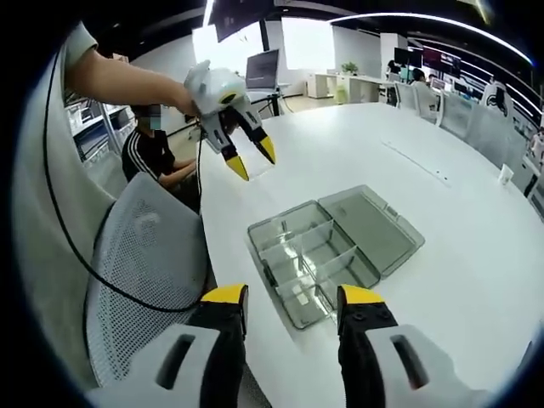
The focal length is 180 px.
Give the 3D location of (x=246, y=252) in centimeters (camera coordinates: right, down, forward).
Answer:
(-6.4, 7.4, 28.5)

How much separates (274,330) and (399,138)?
0.691 meters

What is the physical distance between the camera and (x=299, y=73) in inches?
147.19

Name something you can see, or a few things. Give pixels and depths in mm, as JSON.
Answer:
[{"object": "box", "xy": [310, 263], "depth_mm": 257}, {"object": "chair", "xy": [140, 255], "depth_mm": 189}]

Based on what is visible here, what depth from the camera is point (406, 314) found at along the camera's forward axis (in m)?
0.173

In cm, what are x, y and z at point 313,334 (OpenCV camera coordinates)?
(3.5, 16.0, 18.3)

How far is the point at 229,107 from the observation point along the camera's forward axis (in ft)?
0.809

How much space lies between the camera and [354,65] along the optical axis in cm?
298.6

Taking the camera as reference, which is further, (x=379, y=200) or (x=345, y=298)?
(x=379, y=200)

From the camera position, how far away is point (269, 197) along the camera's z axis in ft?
1.227

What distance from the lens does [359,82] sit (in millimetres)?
2943

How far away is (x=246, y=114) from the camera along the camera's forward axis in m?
0.261

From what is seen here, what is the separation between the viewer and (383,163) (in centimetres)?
42.4

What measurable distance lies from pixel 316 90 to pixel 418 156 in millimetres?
4307

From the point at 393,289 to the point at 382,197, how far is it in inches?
7.75

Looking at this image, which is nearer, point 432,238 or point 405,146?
point 432,238

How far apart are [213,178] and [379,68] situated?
6.390 m

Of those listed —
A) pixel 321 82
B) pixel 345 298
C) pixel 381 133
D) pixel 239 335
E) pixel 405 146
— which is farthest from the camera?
pixel 321 82
